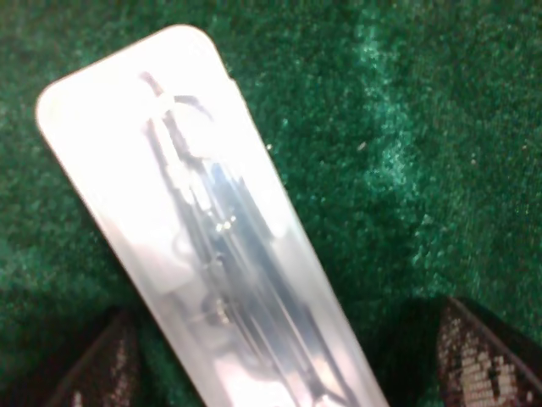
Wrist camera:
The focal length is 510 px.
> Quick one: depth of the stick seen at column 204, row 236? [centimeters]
10.8 centimeters
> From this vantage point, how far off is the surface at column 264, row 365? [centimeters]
11.6 centimeters
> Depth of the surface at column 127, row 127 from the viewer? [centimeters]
10.2 centimeters
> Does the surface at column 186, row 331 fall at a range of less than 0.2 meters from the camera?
Yes
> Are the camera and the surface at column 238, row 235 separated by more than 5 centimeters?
Yes
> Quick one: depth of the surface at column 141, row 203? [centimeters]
10.5 centimeters
